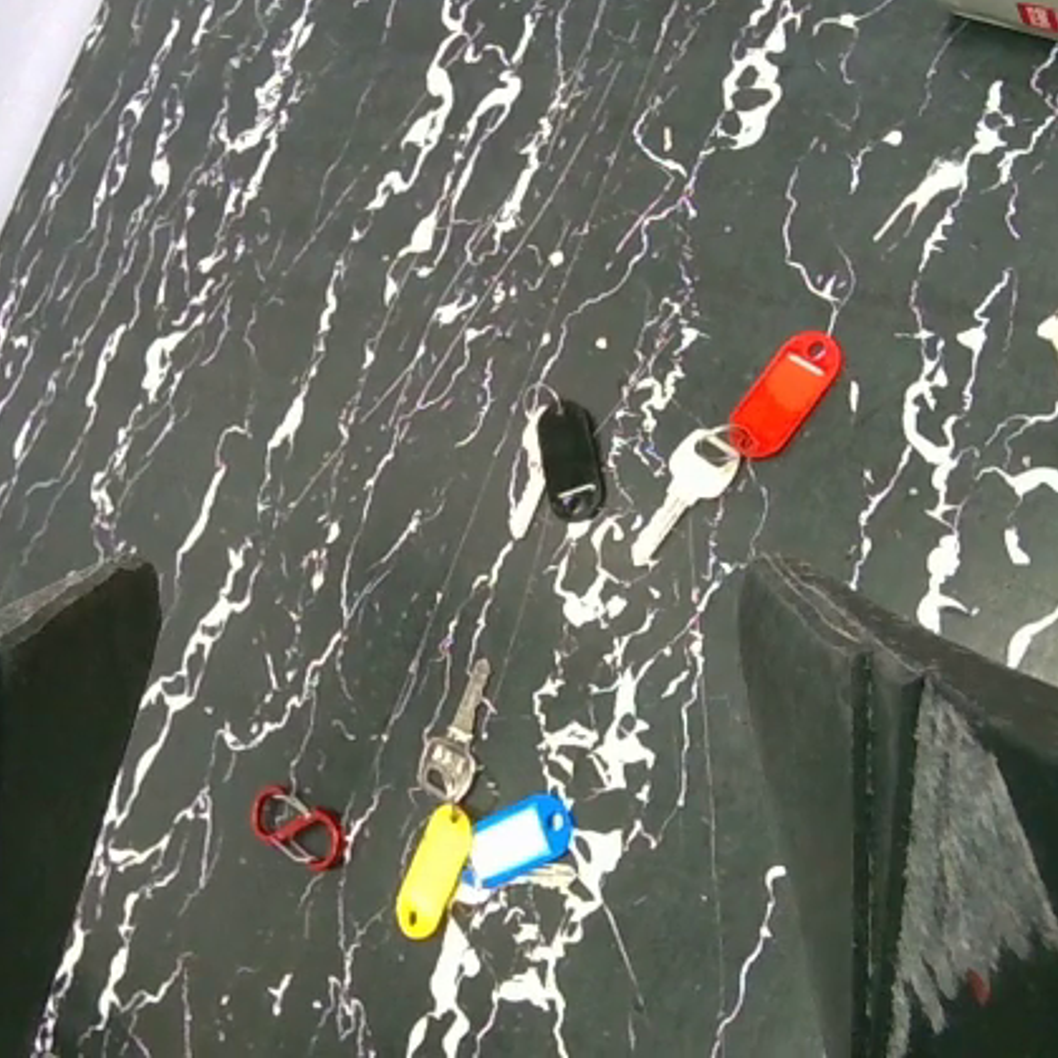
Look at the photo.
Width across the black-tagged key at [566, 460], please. Around 24 mm
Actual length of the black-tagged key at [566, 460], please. Around 48 mm
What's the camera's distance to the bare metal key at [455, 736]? Around 371 mm
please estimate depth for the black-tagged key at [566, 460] Around 374 mm
